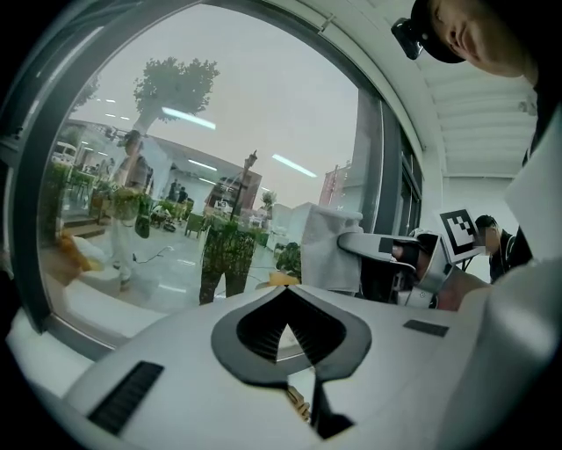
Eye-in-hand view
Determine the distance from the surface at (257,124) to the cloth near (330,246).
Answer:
756 mm
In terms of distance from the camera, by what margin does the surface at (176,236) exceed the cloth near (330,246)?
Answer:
346 mm
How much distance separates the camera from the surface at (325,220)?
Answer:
173 mm
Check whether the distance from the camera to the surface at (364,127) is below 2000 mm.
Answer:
Yes
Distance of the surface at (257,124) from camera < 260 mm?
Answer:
No
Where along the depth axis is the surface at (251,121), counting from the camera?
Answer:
611 mm
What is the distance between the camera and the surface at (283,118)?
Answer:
684 mm
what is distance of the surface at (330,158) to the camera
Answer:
836 mm
